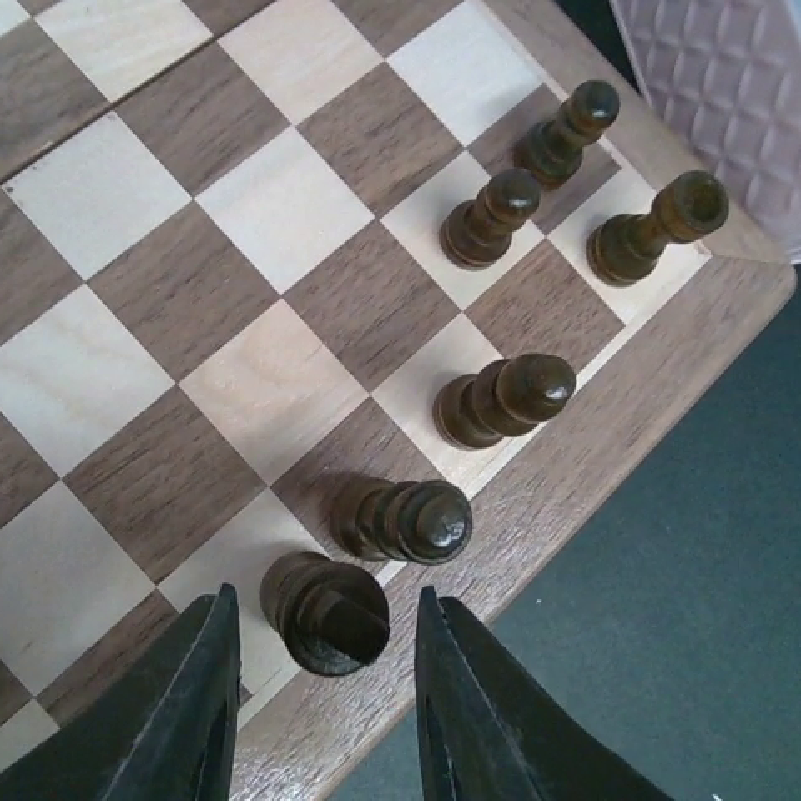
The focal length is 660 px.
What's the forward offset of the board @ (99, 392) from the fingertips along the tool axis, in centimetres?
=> Roughly 5.3cm ahead of the tips.
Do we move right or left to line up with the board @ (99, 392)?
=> For the board @ (99, 392), it's left.
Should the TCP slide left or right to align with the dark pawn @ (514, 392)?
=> My answer: right.
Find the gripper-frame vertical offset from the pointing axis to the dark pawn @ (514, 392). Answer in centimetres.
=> It's 2.3cm up.
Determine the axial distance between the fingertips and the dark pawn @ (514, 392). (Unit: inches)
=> About 1.3in.
